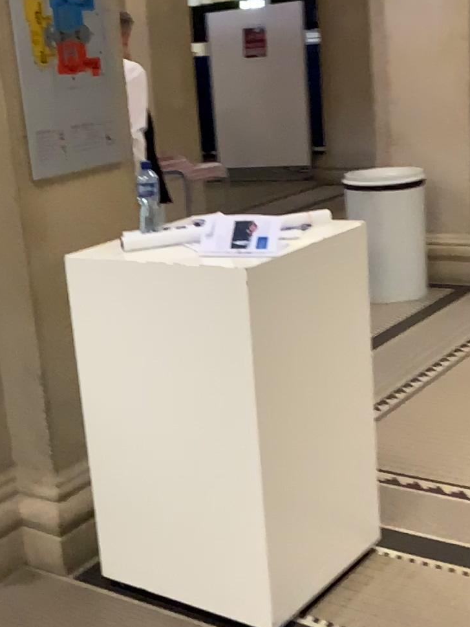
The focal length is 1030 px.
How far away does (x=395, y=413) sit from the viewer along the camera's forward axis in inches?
166

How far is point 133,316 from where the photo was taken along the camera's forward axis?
8.77 feet

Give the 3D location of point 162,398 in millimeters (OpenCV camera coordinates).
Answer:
(-189, 222, 2687)

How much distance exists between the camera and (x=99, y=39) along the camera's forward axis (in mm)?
3172

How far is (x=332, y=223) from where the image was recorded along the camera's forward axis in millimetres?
2804

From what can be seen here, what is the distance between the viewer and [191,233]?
9.28 ft

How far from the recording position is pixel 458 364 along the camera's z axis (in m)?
4.77

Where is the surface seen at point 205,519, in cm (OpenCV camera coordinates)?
(-8, 54, 271)

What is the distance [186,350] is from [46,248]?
2.24 feet

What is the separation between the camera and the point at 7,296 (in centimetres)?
302

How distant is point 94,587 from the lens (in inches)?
119

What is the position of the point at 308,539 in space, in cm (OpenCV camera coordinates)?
(20, 61, 280)

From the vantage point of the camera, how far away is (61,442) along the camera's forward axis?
314 cm
